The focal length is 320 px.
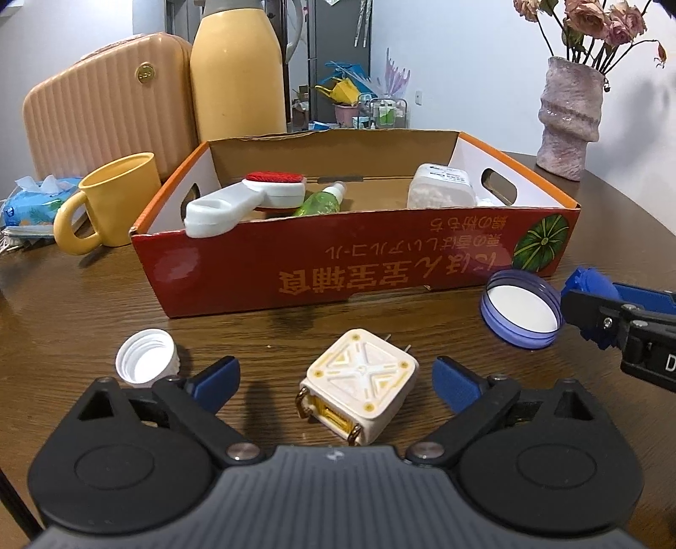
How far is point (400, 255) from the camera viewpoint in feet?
0.637

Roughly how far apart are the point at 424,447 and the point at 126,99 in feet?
1.626

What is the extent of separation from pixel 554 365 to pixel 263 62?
470 mm

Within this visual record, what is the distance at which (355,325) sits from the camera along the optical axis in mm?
201

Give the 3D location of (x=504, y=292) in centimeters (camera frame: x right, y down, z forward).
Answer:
(12.6, 0.8, 21.5)

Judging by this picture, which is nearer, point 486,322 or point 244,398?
point 244,398

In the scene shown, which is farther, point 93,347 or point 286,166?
point 286,166

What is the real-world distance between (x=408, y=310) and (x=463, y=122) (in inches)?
52.61

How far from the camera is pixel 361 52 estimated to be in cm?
232.5

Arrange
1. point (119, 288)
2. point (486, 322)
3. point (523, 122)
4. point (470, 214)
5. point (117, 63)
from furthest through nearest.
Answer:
point (523, 122) → point (117, 63) → point (119, 288) → point (486, 322) → point (470, 214)

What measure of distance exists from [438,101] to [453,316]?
61.96 inches

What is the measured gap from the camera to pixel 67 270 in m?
0.253

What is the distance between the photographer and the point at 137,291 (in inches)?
8.95

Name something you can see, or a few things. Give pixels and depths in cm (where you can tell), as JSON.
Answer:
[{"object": "mug", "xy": [115, 199], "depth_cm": 25.2}, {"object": "white cap", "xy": [145, 357], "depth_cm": 15.8}, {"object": "box", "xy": [380, 270], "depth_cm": 20.0}, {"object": "worktop", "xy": [63, 330]}, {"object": "cream square plug adapter", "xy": [359, 391], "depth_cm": 12.8}]

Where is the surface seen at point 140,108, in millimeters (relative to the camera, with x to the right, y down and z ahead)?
(-274, -241, 328)

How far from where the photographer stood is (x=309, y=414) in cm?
14.6

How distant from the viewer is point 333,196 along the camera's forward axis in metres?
0.284

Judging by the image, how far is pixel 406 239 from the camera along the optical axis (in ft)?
0.611
